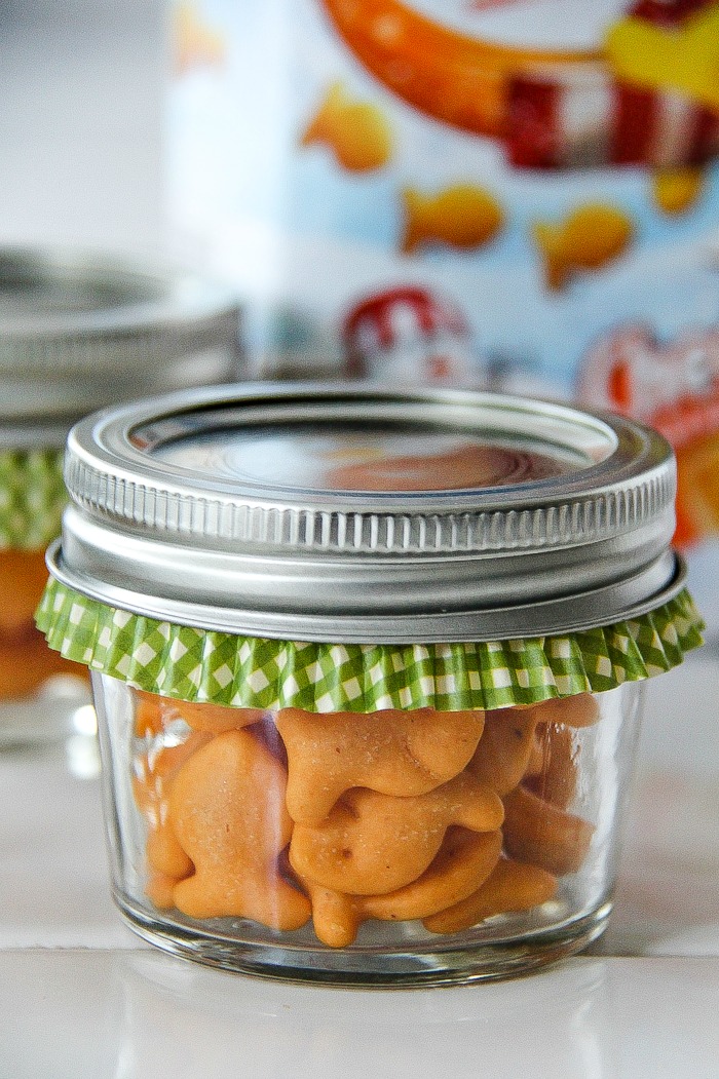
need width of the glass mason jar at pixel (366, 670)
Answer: 8.2 cm
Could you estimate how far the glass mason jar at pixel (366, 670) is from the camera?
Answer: 25.3 cm
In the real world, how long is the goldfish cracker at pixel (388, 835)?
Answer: 2.5 cm
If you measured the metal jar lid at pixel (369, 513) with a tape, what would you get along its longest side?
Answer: 7.1 cm
